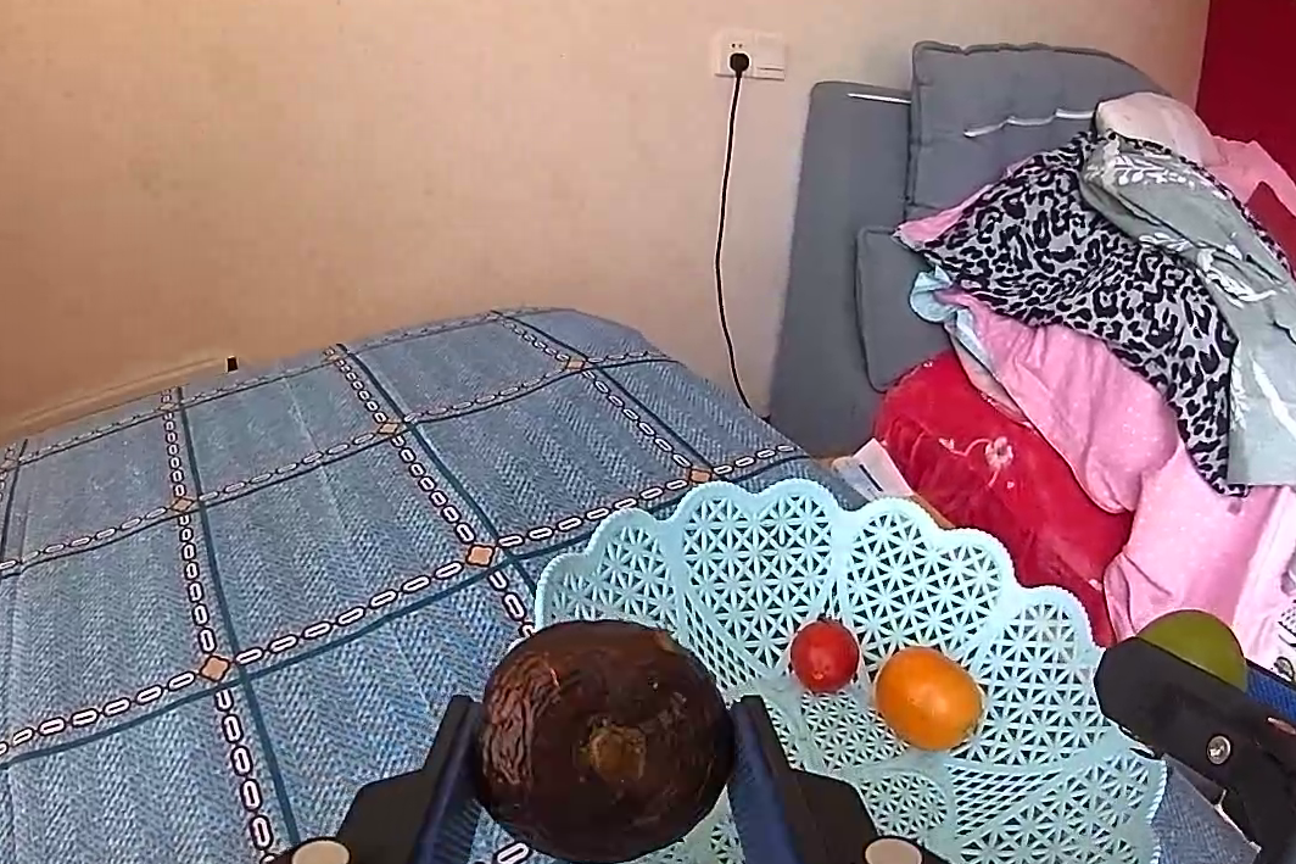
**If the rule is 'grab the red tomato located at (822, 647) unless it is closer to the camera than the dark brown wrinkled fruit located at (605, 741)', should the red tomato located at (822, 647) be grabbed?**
yes

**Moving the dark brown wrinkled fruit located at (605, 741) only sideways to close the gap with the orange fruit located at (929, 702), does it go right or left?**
right

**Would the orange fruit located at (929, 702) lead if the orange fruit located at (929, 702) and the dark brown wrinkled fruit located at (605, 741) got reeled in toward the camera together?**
no

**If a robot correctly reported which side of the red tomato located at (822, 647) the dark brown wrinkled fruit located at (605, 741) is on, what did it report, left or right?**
left

